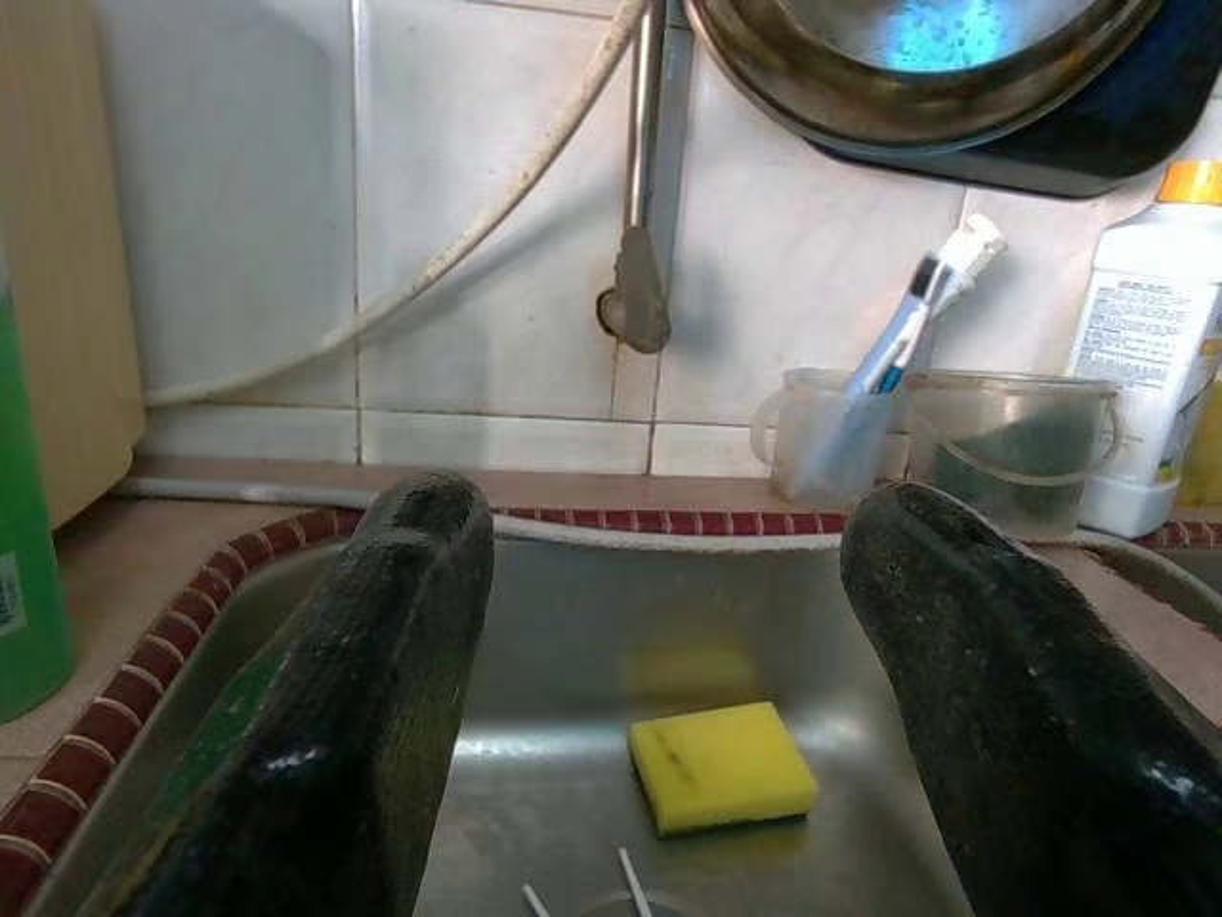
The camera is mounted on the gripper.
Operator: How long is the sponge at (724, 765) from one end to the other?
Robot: Probably 4.0 inches.
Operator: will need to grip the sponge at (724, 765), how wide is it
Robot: About 2.8 inches, judging by the image.
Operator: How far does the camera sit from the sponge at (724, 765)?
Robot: It's roughly 17.9 inches from the lens.
